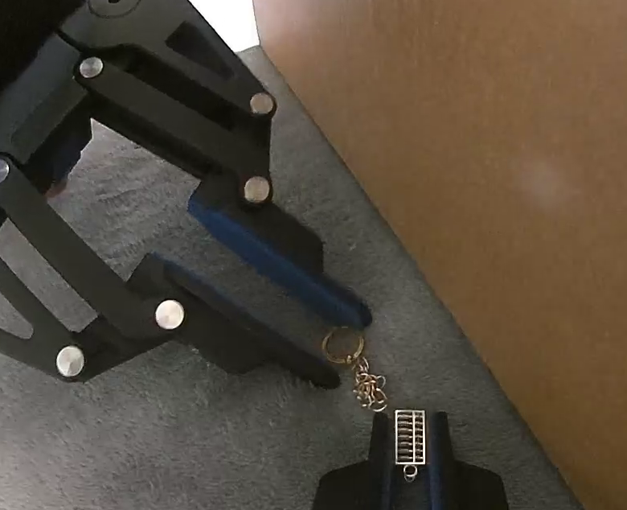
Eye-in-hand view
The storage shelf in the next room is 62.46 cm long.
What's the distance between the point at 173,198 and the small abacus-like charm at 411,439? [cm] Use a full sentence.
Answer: distance from the point at 173,198 to the small abacus-like charm at 411,439 is roughly 12.8 centimeters
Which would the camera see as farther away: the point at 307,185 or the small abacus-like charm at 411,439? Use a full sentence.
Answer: Of the point at 307,185 and the small abacus-like charm at 411,439, the more distant from the viewpoint is the point at 307,185.
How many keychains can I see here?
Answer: There is one keychain.
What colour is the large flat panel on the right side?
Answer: The panel is brown.
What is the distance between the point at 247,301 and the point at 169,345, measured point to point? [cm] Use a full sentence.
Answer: Measured in 3D, the distance from the point at 247,301 to the point at 169,345 is 2.8 centimeters.
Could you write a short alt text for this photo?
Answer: Black robotic grippers with blue pads surround a small keychain above a grey carpet-like surface.
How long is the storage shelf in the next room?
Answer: 62.46 cm
